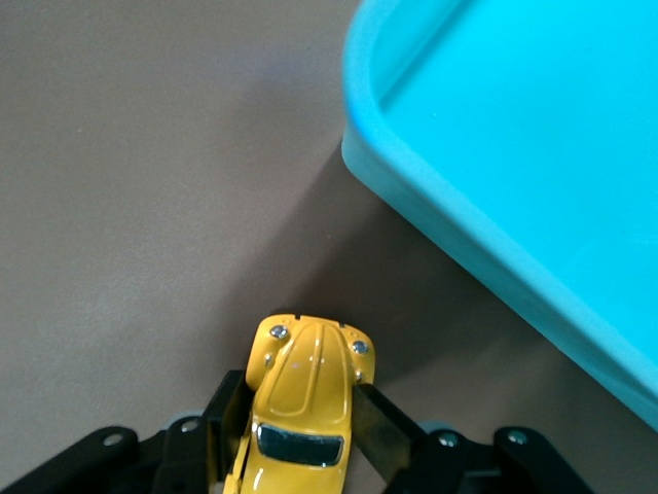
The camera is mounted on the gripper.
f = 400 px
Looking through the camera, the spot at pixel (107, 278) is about 15.1 cm away.
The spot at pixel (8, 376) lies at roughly 15.2 cm from the camera.
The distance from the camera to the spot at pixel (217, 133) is 14.9 cm.
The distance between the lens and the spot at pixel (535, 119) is 16.0 cm.
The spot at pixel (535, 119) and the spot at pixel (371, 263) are 8.8 cm apart.
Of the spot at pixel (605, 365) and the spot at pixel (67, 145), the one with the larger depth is the spot at pixel (605, 365).
